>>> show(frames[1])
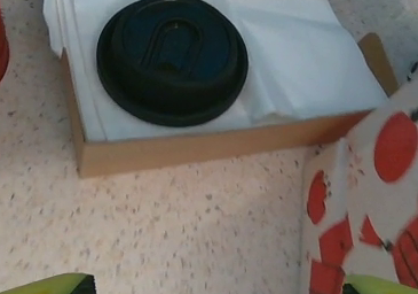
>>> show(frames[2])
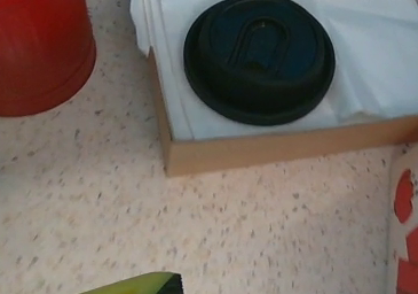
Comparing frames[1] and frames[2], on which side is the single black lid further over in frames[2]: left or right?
Right.
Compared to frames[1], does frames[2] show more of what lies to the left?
Yes.
